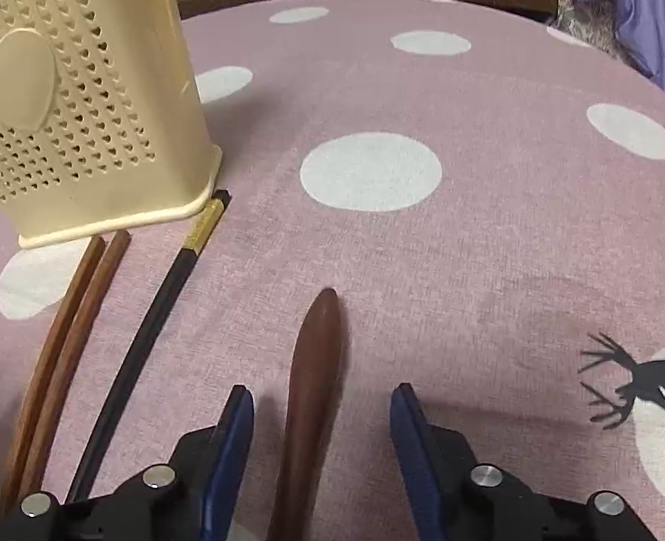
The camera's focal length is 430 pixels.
**Question:** Which sits in front relative to the camera, point (x=249, y=494) or point (x=126, y=491)?
**Answer:** point (x=126, y=491)

**Question:** Which sits in front relative to the camera, point (x=510, y=454) or point (x=73, y=144)?
**Answer:** point (x=510, y=454)

**Question:** Which sits in front relative to the camera, point (x=97, y=239) or point (x=366, y=54)?
**Answer:** point (x=97, y=239)

